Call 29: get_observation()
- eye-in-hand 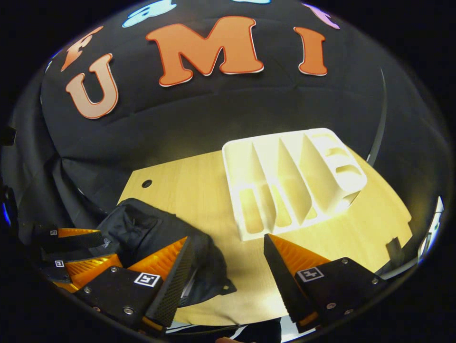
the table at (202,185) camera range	494 millimeters
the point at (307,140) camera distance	360 millimeters
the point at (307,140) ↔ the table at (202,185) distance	357 millimeters
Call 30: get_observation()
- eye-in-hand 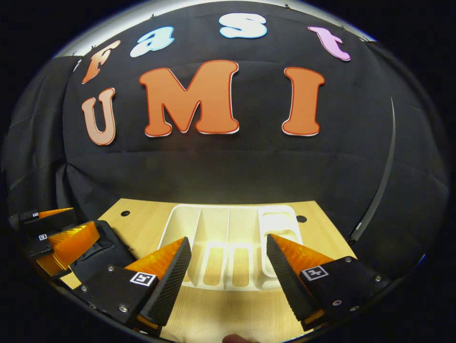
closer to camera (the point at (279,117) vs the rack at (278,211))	the rack at (278,211)
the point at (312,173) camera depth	559 millimeters
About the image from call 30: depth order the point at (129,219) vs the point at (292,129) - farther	the point at (129,219)
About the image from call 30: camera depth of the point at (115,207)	611 millimeters
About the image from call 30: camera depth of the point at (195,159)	542 millimeters
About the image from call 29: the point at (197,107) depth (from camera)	480 millimeters
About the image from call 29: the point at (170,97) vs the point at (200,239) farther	the point at (170,97)
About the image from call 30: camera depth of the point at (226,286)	295 millimeters
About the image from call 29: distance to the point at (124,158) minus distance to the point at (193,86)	166 millimeters
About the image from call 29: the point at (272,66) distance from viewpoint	379 millimeters
